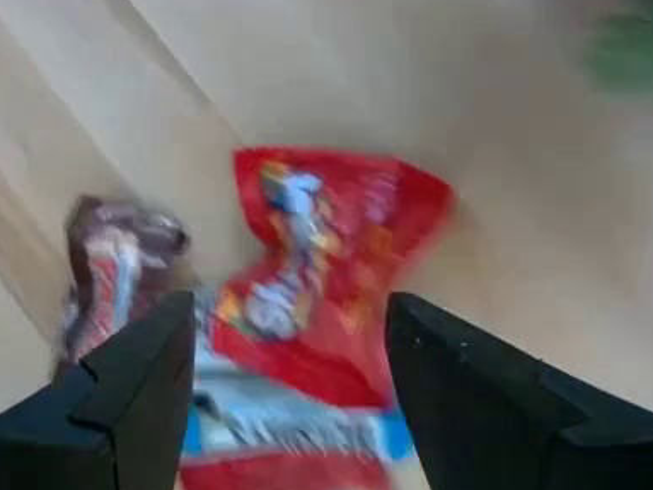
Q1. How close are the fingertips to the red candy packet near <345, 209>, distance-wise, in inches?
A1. 2.7 in

